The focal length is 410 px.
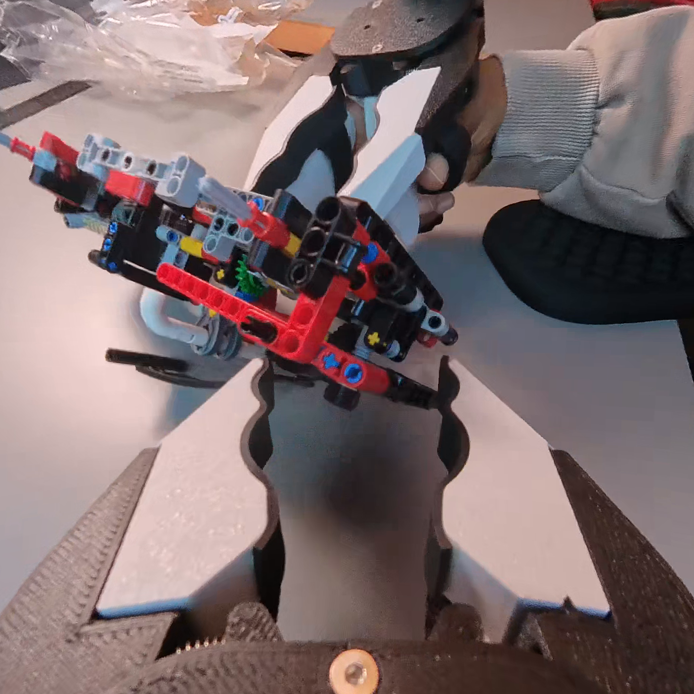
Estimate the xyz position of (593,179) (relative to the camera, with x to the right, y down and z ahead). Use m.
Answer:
(0.153, -0.100, 0.263)

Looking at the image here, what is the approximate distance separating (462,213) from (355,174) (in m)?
0.19

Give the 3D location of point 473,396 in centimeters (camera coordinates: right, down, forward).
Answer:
(3.5, 1.5, 10.8)

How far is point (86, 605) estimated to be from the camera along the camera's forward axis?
0.06 m

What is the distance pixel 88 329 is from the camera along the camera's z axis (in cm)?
24.3

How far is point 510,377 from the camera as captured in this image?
229mm

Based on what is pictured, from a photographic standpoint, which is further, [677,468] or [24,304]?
[24,304]

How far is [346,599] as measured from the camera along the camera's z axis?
14.7 centimetres

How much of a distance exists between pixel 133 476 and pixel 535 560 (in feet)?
0.26

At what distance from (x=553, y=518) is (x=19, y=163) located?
468 mm

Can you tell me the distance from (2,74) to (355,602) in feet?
2.02

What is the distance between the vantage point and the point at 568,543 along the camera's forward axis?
0.216 ft

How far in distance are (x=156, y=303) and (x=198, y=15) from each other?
19.64 inches

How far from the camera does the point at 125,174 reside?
17.1cm

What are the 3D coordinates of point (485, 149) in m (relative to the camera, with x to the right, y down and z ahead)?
(0.084, -0.115, 0.260)

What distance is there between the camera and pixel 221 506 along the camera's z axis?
7.5 centimetres

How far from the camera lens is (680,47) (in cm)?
23.9

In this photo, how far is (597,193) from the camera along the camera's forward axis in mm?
266

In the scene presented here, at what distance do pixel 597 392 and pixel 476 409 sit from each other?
163 mm
